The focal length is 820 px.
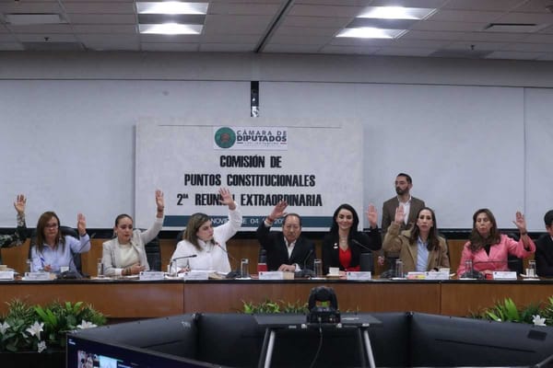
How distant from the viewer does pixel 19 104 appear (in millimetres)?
8789

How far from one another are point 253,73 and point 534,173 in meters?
3.38

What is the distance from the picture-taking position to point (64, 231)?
6.65m

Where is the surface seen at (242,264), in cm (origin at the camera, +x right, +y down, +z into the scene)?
(-23, 56, 575)

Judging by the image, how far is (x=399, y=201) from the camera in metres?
8.78

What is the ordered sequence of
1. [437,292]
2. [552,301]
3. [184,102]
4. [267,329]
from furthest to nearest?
1. [184,102]
2. [437,292]
3. [552,301]
4. [267,329]

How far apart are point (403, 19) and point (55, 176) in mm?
4058

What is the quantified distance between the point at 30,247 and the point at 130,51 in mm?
3048

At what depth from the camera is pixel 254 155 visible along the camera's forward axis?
8.76 metres

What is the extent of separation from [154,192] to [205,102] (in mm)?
1149

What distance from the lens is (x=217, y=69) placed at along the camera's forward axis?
890cm

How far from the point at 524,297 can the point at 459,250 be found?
3.37 metres

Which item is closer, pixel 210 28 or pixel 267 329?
pixel 267 329

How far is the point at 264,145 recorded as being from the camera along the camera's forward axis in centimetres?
877

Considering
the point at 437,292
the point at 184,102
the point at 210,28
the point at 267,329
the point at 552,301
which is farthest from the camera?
the point at 184,102

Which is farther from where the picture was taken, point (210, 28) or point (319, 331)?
point (210, 28)

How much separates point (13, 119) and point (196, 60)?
80.8 inches

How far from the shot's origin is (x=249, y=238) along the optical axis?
8.74m

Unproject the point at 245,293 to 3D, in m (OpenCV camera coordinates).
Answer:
(-0.20, 0.72, 5.42)

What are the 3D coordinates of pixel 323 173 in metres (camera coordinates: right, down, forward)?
(0.50, -0.11, 8.76)

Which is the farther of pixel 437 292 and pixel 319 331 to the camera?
pixel 437 292

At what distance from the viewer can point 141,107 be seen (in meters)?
8.88

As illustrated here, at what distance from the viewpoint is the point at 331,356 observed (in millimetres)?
2670
